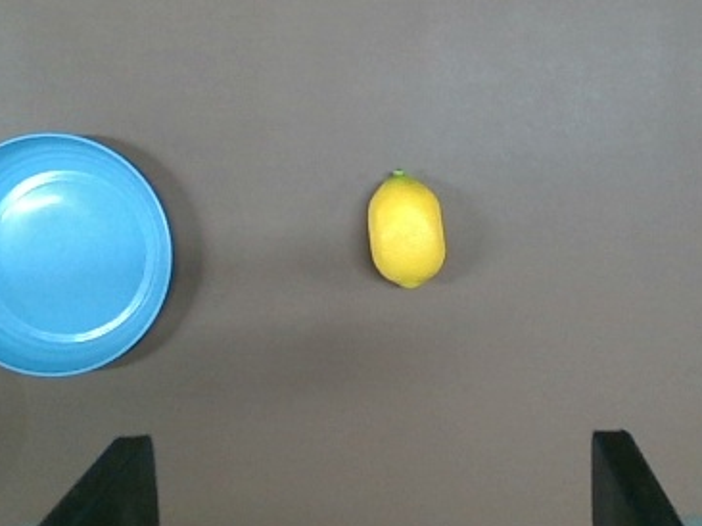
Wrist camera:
> Along the gripper's pointing direction, how far is the fingertip plane from the lemon at pixel (405,212) (centimeters)? Format: JSON
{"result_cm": 40.2}
